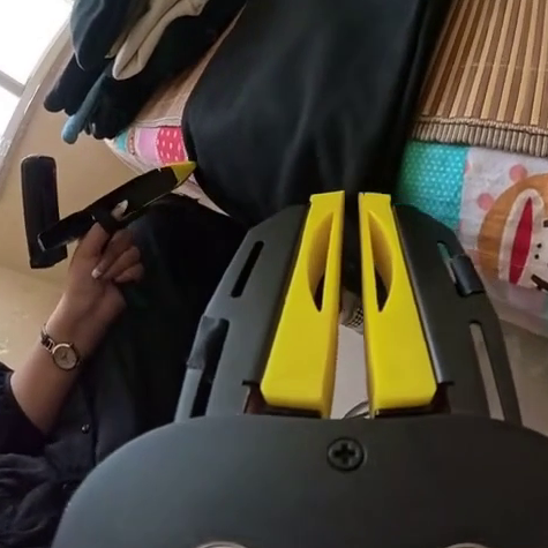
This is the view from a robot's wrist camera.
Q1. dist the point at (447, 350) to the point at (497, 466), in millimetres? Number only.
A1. 29

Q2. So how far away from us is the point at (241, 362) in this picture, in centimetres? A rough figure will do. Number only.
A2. 7

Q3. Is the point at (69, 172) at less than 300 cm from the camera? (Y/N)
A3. Y

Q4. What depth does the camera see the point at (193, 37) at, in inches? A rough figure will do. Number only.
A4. 17

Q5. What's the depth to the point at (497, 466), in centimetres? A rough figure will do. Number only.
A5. 4

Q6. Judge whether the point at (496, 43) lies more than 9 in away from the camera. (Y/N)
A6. N

